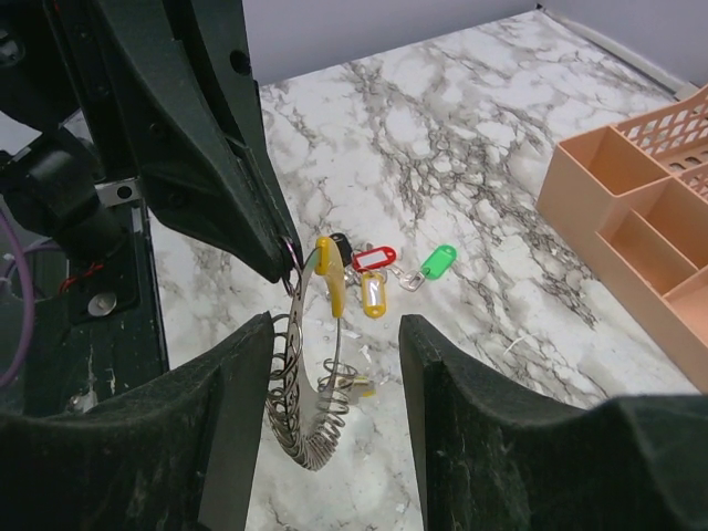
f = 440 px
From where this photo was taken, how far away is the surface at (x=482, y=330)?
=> 404 millimeters
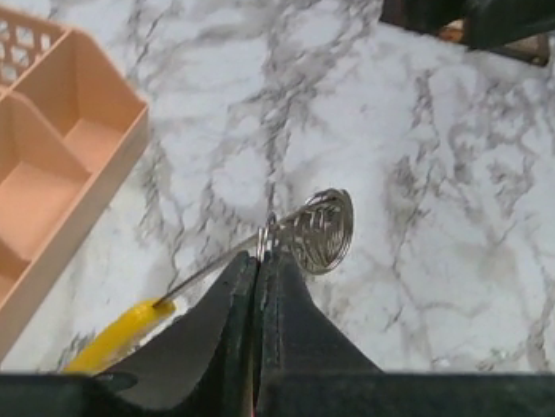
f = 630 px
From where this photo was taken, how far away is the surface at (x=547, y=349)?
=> 445 millimeters
